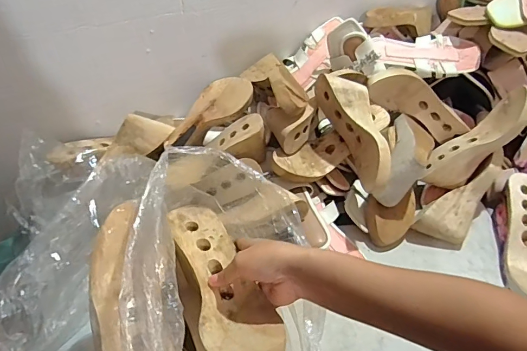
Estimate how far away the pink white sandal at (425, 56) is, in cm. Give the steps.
Endpoints: (374, 52), (481, 52)
Physical size ≈ 21.9 cm
Apparent size = 481 - 374 = 107 px
Focal length ≈ 400 px
Distance = focal length * physical size / apparent size = 400 * 21.9 / 107 = 81.9 cm
